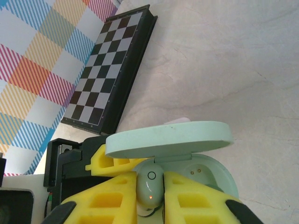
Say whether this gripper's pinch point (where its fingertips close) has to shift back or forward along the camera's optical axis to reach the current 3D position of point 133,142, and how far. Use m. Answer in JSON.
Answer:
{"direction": "back", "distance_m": 0.021}

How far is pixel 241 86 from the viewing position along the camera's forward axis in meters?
0.305

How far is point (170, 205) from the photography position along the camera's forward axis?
0.061 m

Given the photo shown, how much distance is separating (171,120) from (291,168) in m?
0.194

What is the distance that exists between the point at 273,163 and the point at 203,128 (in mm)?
237

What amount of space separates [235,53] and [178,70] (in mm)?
114

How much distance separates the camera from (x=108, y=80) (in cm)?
45.2

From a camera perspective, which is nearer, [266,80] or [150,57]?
[266,80]

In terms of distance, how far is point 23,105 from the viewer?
1.847 ft

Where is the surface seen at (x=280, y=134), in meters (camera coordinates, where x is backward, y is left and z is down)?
(-0.250, -0.183, 0.030)

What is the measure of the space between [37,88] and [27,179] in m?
0.552

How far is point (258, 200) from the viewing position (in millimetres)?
237

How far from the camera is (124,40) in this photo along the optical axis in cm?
48.0

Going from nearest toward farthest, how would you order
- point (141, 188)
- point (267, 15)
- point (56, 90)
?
point (141, 188) → point (267, 15) → point (56, 90)

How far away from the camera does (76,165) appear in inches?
4.68

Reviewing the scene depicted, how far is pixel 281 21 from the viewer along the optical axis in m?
0.308

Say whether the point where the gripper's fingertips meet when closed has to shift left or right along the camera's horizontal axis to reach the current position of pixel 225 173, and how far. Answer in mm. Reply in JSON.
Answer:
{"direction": "right", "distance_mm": 37}

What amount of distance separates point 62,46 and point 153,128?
2.127 feet

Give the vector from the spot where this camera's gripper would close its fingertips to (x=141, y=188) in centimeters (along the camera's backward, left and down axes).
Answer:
(1.4, 0.4, -0.3)

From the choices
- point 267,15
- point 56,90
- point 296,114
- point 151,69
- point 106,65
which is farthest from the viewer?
point 56,90

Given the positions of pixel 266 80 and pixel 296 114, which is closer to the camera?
pixel 296 114

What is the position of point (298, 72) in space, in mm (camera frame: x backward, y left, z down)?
(-266, -221, -59)

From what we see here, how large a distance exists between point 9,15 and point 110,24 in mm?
270

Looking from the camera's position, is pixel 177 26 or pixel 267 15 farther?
pixel 177 26

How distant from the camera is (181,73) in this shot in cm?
38.6

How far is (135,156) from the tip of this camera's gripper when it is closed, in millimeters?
15

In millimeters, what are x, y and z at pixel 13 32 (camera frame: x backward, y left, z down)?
(-505, 372, -223)
